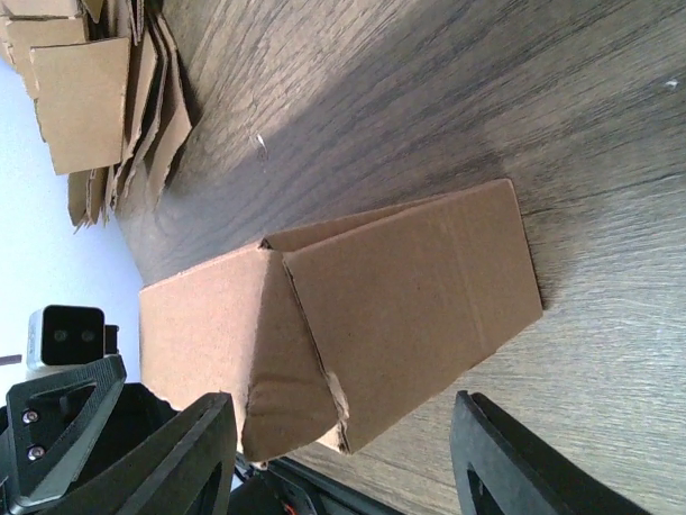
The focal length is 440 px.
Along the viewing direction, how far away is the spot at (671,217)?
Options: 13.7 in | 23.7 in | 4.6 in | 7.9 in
4.6 in
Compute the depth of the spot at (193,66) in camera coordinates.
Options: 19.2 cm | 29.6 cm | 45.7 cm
29.6 cm
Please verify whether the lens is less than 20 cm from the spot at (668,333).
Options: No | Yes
Yes
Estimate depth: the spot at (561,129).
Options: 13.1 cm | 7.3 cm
13.1 cm
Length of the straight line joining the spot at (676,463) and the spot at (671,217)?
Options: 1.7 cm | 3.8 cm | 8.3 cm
8.3 cm
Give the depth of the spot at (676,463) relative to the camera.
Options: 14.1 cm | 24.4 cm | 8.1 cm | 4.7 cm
14.1 cm
